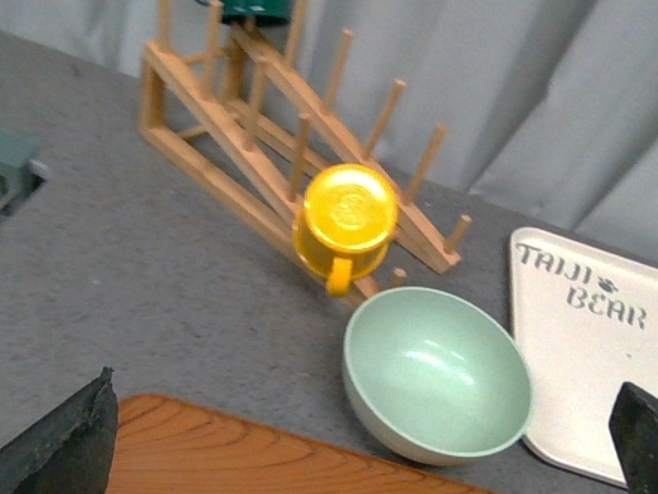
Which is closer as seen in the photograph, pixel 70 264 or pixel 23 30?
pixel 70 264

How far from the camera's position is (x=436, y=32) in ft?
1.88

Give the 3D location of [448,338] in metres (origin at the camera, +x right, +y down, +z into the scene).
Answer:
(0.092, 0.070, 0.459)

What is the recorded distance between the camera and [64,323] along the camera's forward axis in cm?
41.4

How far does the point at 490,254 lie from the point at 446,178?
0.350 feet

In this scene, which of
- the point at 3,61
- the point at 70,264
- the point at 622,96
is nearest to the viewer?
the point at 70,264

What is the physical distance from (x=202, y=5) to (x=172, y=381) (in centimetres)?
39.1

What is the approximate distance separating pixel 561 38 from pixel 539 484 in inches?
15.53

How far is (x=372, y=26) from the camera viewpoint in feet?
1.93

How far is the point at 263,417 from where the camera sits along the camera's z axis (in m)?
0.40

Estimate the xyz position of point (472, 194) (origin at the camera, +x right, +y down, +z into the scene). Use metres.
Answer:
(0.160, -0.057, 0.679)

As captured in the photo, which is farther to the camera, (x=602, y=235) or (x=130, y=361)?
(x=602, y=235)

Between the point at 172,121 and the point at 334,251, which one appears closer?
the point at 334,251

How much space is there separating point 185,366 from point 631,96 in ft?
1.56

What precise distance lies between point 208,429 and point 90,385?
0.971ft

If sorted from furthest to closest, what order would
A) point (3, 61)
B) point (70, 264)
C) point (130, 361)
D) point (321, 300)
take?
point (3, 61)
point (321, 300)
point (70, 264)
point (130, 361)

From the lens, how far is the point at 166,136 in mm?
586

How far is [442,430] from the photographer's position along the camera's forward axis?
421 millimetres

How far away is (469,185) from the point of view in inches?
26.50

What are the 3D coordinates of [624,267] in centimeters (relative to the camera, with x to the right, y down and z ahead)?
(31.7, 2.3, 64.9)

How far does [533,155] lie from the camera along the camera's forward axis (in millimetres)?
626

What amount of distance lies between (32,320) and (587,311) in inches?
19.32

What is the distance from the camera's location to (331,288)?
1.432 ft
